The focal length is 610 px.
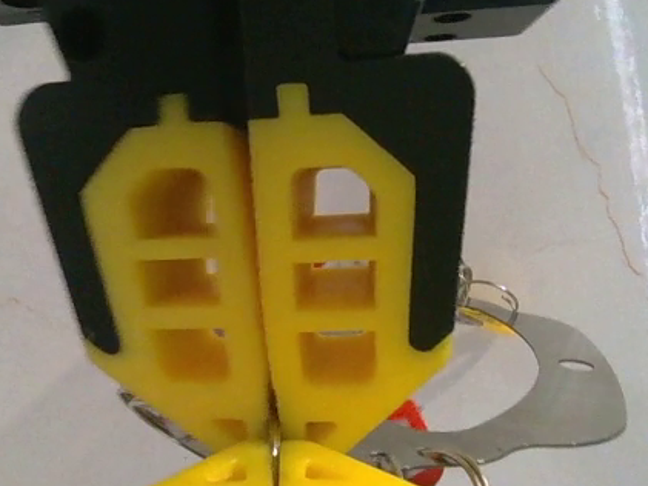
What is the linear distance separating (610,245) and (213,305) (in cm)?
22.4

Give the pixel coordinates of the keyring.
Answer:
[276, 446]

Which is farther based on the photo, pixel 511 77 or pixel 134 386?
pixel 511 77

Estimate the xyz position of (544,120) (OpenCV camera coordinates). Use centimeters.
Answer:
(9.1, -5.1, 26.0)

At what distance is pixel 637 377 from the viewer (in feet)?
0.875

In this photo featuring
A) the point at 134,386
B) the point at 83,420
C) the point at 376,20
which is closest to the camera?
the point at 376,20

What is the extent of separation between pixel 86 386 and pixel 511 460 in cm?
20.3

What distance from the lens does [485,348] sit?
0.889 ft

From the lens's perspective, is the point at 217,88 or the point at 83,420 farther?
the point at 83,420

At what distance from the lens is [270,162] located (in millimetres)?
73

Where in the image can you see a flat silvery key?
[545,403]

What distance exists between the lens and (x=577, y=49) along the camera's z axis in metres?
0.256

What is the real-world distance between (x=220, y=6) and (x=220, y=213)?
2.5cm

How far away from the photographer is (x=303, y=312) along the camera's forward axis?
82 millimetres

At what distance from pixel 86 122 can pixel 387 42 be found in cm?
3.7

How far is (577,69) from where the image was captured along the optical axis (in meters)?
0.257

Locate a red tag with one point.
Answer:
(414, 417)

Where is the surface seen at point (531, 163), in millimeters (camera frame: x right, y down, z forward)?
(86, -33, 262)

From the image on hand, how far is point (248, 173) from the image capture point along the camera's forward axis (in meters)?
0.077

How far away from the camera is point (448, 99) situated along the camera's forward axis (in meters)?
0.070
